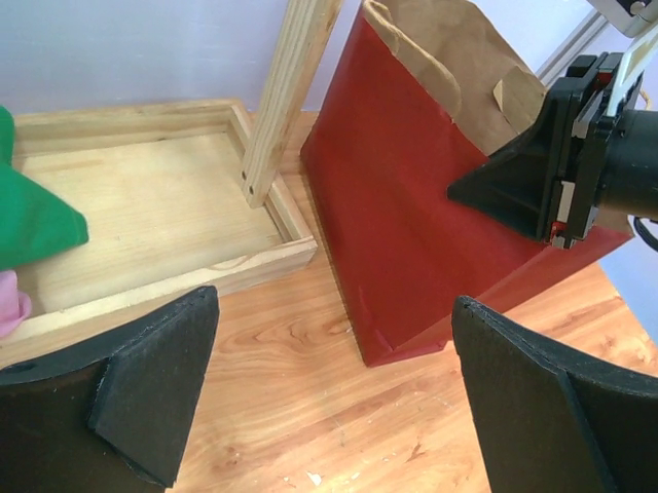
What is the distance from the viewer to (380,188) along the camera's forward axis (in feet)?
1.257

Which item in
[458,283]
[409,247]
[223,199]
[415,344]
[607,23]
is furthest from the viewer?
[607,23]

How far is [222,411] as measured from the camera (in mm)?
381

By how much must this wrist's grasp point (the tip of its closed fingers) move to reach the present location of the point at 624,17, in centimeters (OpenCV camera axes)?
(13.1, -12.3, 2.9)

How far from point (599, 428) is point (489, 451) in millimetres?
53

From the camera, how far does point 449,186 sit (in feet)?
1.002

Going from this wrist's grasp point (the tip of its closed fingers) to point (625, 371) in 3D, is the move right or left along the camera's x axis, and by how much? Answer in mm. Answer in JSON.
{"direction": "right", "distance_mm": 60}

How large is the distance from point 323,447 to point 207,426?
0.378 feet

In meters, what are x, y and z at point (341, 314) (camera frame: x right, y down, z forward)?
(0.008, 0.077, 0.479)

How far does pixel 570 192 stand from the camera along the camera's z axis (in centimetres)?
22.7

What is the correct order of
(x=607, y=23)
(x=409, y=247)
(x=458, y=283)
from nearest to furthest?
1. (x=458, y=283)
2. (x=409, y=247)
3. (x=607, y=23)

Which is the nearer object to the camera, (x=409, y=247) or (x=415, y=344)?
(x=409, y=247)

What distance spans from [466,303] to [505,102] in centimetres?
36.8

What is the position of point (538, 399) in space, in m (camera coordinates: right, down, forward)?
(0.043, 0.032, 0.085)

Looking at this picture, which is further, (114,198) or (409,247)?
(114,198)

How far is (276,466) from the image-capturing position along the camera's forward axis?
374mm

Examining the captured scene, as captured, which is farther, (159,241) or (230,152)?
(230,152)

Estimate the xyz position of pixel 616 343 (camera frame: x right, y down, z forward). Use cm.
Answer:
(44.6, 14.9, 63.0)

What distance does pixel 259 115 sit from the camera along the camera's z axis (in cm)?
41.8

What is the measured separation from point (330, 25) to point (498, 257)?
0.719 feet

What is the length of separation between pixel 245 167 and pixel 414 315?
26.6 cm

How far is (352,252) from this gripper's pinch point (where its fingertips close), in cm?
30.0

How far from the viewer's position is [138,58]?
1.479 ft

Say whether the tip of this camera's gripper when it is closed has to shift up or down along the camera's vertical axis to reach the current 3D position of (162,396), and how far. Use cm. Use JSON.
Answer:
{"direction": "down", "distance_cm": 2.0}

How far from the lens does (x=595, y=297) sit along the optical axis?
67.0cm

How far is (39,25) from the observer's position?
15.11 inches

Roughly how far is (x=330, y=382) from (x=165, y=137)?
1.180ft
